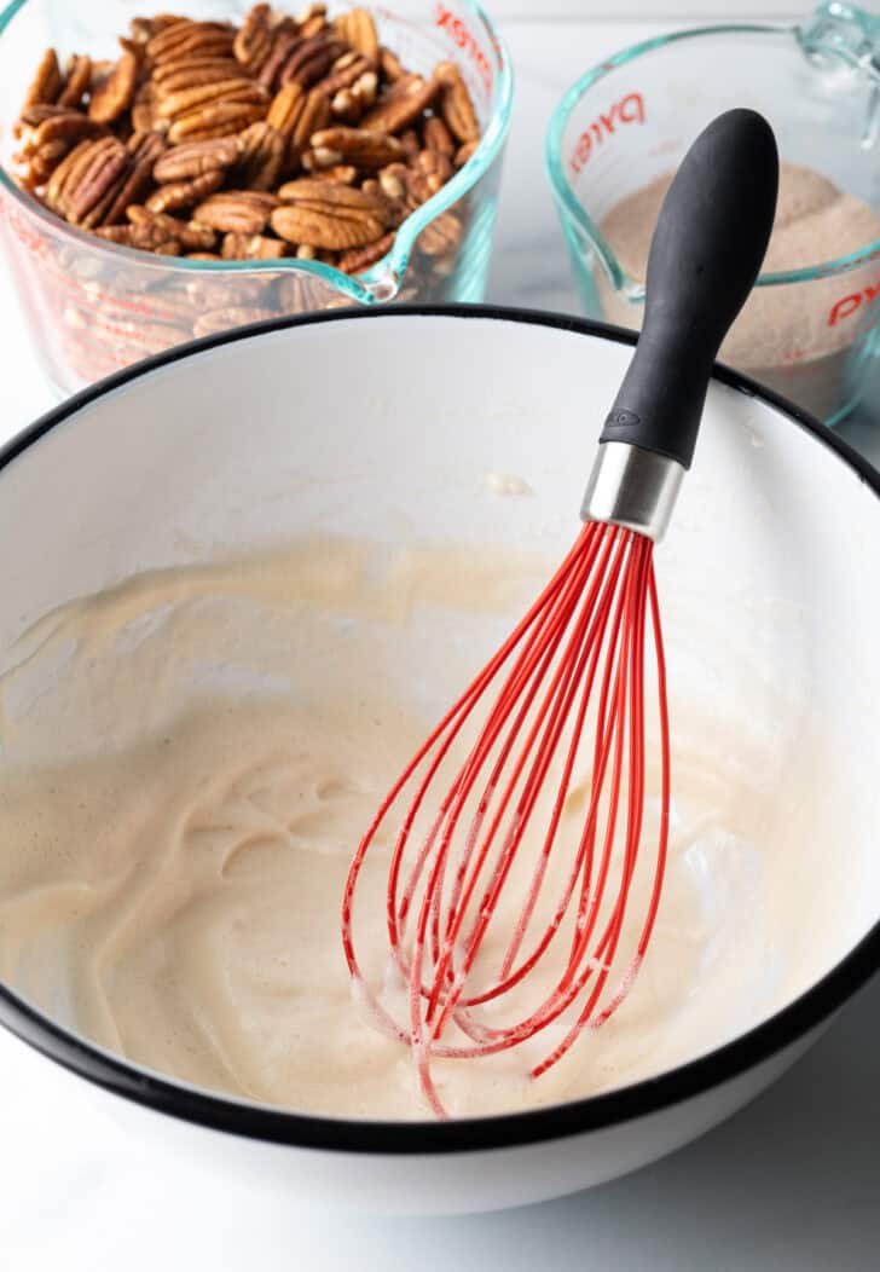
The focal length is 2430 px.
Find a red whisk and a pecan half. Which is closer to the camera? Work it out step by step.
Red whisk: pixel (571, 699), depth ≈ 60.6 cm
Pecan half: pixel (328, 215), depth ≈ 72.9 cm
Compare the depths: 60.6 < 72.9
Closer to the camera: red whisk
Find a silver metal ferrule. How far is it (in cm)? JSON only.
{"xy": [632, 489], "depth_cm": 58.2}
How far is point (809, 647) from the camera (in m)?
0.63
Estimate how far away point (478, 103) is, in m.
0.77
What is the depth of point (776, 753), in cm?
64.4
